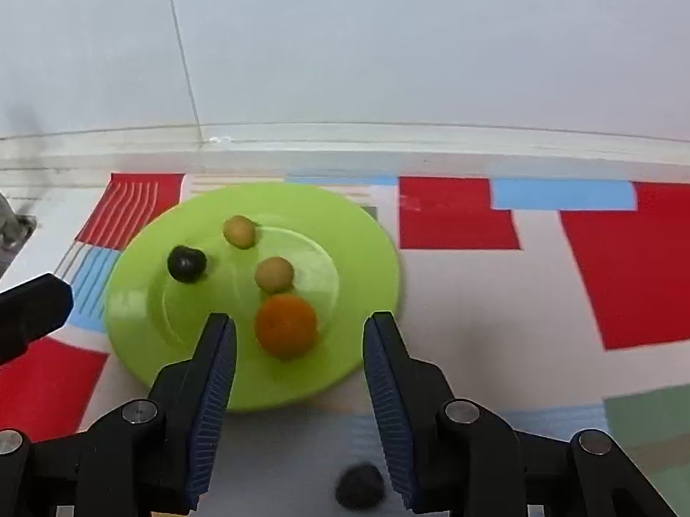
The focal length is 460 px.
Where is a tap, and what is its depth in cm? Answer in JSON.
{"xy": [9, 229], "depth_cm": 42.3}
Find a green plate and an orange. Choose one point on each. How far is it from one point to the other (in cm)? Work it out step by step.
Green plate: at (339, 253), depth: about 34.8 cm
Orange: at (286, 320), depth: about 27.2 cm
Difference in the image plane: about 5.1 cm
Depth difference = 34.8 - 27.2 = 7.6 cm
Distance = sqrt(difference in the image plane^2 + depth difference^2) = sqrt(5.1^2 + 7.6^2) = 9.2 cm
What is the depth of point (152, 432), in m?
0.07
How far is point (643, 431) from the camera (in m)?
0.20
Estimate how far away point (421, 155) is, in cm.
39.5
